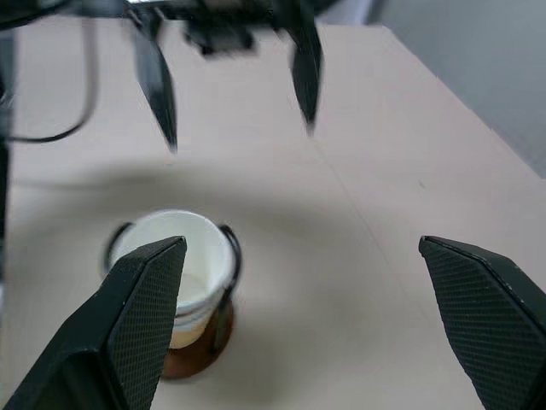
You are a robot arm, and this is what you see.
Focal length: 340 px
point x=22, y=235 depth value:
0.342 metres.
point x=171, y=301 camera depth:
0.091 metres.
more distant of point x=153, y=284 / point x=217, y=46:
Point x=217, y=46.
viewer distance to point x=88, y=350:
0.057 metres.
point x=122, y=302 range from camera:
0.065 metres.
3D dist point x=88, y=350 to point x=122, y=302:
0.010 metres.
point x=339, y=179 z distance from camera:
0.485 metres.
